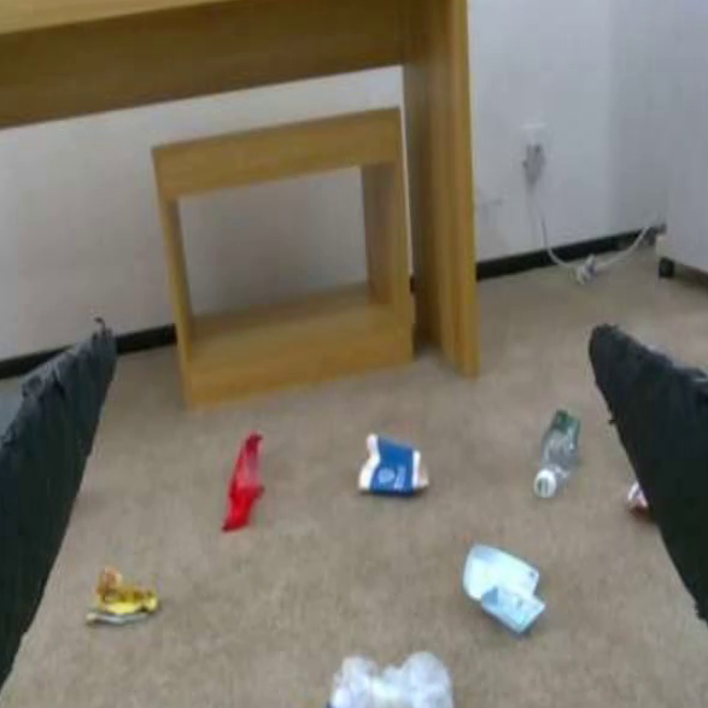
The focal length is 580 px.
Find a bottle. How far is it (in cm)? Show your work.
Pixel: (562, 438)
Edges: (551, 496), (568, 414)
Span in the image = sqrt((568 - 551)**2 + (496 - 414)**2) = 84 px
Actual span ~ 13.8 cm
Depth = focal length * actual span / span in the image = 580 * 13.8 / 84 = 95.3 cm
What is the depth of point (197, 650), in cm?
76.8
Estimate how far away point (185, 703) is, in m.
0.703
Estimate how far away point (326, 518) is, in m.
0.973
